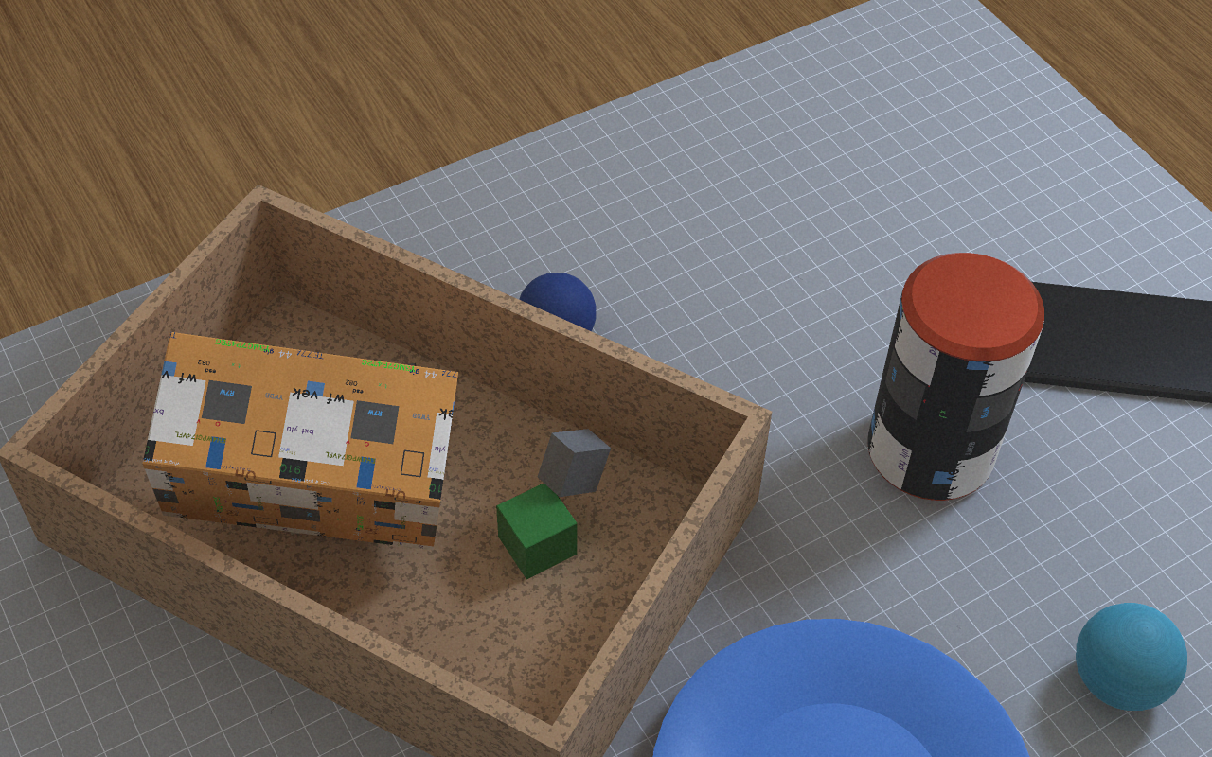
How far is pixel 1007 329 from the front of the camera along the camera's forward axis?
2.467ft

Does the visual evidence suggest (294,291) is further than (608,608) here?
Yes

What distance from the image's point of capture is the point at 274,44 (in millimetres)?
2020

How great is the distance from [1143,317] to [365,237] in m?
0.425

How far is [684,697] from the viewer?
751 mm

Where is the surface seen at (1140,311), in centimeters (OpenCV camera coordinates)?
(29.5, -3.7, 91.0)

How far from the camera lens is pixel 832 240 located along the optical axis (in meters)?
0.950

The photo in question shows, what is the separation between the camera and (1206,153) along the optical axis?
6.320 ft

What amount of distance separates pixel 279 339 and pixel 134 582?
0.167m

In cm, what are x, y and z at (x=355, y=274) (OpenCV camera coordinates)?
(-13.1, -5.4, 86.5)

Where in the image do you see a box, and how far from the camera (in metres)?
(300, 441), 0.719 metres

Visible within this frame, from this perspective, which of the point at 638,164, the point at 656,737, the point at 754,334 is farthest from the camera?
the point at 638,164

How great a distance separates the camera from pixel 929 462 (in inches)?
31.96

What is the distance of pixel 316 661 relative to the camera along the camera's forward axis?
0.740 meters

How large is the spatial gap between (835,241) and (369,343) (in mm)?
273

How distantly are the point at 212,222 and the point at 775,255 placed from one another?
1045mm

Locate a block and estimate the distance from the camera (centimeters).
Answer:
(574, 462), 78.9 centimeters

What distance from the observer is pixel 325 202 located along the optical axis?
185.6 centimetres
